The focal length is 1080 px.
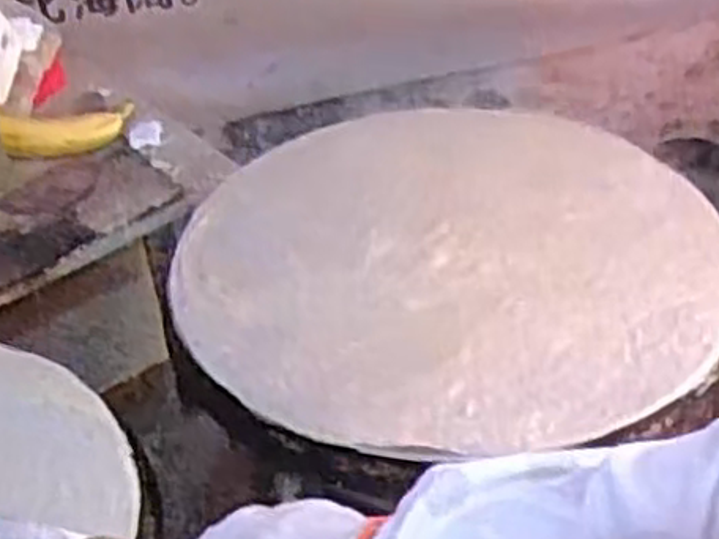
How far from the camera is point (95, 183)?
101.5 cm

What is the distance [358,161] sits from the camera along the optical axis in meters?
0.860

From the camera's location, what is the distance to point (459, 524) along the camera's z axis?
1.440 feet

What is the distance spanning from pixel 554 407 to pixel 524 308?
0.272 ft

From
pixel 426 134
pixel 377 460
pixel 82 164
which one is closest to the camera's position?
pixel 377 460

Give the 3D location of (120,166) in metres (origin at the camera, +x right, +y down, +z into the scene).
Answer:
(-0.234, -0.101, 1.042)

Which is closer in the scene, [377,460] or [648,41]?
[377,460]

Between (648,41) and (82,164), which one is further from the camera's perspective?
(648,41)

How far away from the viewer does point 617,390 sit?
2.171ft

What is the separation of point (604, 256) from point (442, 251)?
0.368 feet

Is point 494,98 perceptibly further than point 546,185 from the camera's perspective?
Yes

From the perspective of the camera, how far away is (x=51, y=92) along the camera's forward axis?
3.829 ft

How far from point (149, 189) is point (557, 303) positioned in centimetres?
42.8

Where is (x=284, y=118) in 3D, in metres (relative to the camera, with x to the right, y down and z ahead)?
(-0.097, -0.195, 1.382)

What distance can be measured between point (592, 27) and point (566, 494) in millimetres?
1041

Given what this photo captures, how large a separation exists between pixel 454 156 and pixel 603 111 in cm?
67.6

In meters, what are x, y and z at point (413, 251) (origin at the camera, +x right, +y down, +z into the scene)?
(0.039, -0.013, 0.769)

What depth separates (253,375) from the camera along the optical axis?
2.270 ft

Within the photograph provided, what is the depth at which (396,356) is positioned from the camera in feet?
2.228

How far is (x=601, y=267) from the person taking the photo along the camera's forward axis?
74.6 centimetres

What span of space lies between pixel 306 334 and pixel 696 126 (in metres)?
0.991

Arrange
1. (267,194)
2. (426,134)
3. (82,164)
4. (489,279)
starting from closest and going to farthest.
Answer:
(489,279), (267,194), (426,134), (82,164)

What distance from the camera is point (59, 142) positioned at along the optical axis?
1.065 meters
